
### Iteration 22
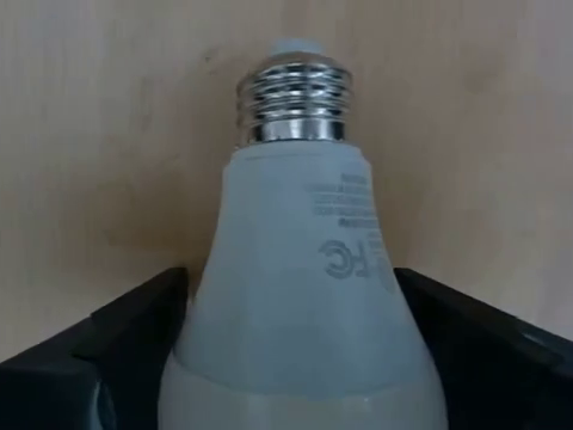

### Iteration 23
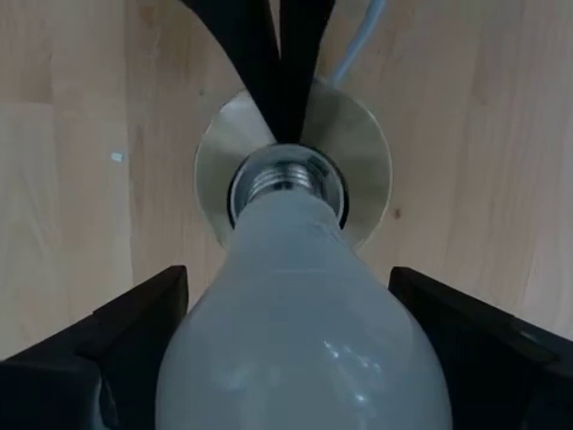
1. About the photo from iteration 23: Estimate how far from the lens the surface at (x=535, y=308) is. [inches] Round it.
Approximately 8 in
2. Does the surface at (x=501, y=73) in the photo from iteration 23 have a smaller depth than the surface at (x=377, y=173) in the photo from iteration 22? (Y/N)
N

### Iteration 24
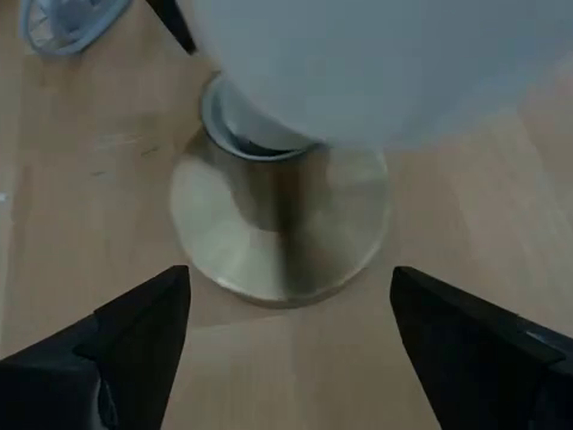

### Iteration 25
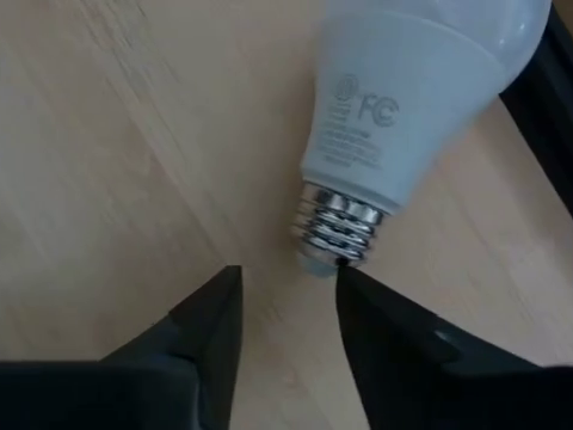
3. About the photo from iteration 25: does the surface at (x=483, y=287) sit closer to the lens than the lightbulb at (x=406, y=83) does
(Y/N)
N

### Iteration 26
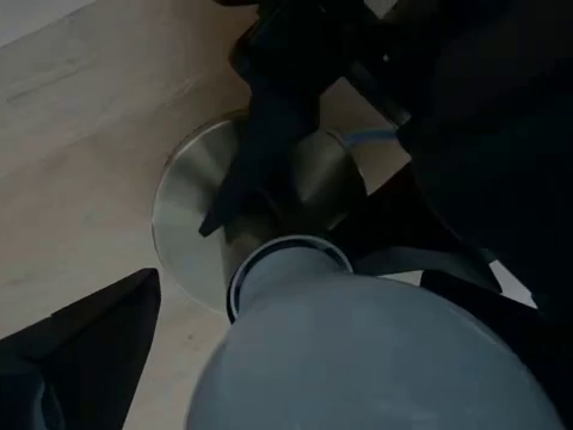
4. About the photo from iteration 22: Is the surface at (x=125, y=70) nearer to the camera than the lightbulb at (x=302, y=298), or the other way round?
The lightbulb at (x=302, y=298)

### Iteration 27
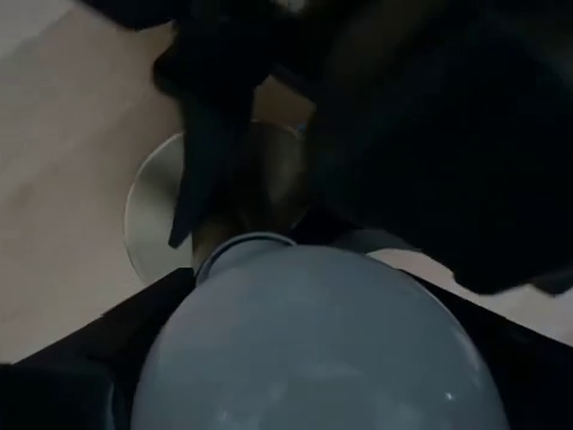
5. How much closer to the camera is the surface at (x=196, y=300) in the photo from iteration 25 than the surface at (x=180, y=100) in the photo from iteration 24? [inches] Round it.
5 in
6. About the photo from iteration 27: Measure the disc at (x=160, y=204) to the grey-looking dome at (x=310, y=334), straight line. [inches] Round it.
Approximately 6 in
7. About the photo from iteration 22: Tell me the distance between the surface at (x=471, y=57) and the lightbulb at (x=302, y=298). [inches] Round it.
Approximately 3 in
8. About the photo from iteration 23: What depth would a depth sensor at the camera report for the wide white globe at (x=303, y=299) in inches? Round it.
Approximately 3 in
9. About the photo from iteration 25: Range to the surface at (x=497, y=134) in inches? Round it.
Approximately 6 in
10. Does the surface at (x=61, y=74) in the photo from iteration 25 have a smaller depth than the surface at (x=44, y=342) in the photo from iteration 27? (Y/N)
Y
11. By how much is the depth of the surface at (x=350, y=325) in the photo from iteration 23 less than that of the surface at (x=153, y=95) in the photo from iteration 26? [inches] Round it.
4 in
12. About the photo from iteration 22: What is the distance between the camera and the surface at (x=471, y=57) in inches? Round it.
Approximately 4 in
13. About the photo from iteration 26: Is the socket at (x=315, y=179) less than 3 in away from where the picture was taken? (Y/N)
N
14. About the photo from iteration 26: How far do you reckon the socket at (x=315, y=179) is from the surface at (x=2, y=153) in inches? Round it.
Approximately 5 in
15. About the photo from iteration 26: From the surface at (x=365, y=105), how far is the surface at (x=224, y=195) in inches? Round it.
Approximately 3 in
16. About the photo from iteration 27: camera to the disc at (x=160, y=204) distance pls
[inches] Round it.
Approximately 7 in
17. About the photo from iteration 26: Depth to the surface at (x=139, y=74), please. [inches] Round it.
Approximately 6 in
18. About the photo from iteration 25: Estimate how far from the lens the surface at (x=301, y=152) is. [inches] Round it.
Approximately 5 in
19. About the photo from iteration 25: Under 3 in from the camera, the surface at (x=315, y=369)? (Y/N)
N
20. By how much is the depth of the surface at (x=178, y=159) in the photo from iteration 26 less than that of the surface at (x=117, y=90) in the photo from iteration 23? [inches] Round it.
1 in
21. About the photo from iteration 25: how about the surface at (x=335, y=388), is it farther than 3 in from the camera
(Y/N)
Y
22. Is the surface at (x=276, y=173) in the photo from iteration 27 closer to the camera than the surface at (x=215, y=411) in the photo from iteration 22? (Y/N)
N
